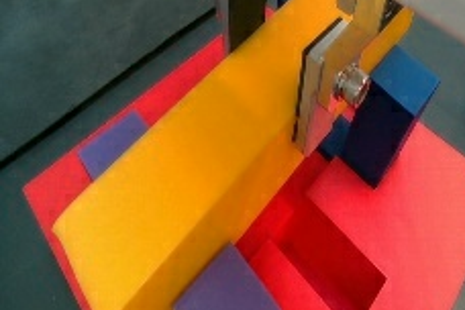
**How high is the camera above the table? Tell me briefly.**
It's 23 centimeters up.

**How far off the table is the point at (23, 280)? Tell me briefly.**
It's 0 centimeters up.

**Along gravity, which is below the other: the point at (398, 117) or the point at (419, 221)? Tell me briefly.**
It's the point at (419, 221).

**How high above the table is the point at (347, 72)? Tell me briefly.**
It's 16 centimeters up.

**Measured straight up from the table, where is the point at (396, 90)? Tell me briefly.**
Its height is 11 centimeters.

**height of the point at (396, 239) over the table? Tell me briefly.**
It's 5 centimeters up.

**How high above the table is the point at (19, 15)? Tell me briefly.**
Its height is 6 centimeters.

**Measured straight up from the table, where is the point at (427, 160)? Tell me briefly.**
Its height is 5 centimeters.

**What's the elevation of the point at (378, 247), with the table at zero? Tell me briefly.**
It's 5 centimeters up.

